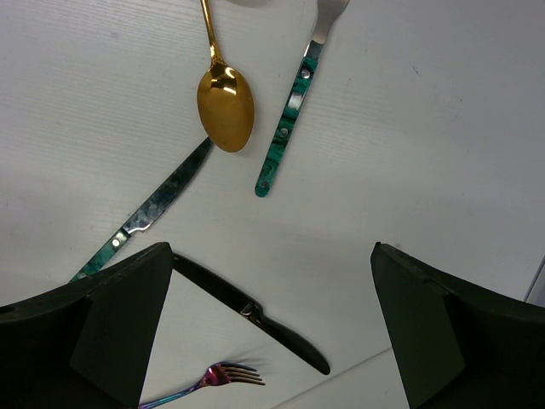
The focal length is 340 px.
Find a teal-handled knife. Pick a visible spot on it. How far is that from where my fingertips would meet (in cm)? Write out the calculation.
Where the fingertips would meet: at (269, 250), depth: about 14.9 cm
Teal-handled knife: at (146, 214), depth: about 28.8 cm
Ahead = object depth - fingertip depth = 28.8 - 14.9 = 13.9 cm
Right of the fingertips: about -10.6 cm
Down from the fingertips: about -1.1 cm
Distance = sqrt(ahead^2 + right^2 + down^2) = sqrt(13.9^2 + (-10.6)^2 + (-1.1)^2) = 17.5 cm
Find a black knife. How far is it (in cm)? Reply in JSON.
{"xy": [256, 316], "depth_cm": 31.9}
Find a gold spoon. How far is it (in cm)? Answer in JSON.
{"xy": [226, 106], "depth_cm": 24.6}
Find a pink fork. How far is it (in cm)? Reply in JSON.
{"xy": [205, 384], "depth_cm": 33.9}
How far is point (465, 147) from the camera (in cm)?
28.3
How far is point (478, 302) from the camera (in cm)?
7.9
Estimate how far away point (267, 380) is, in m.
0.344
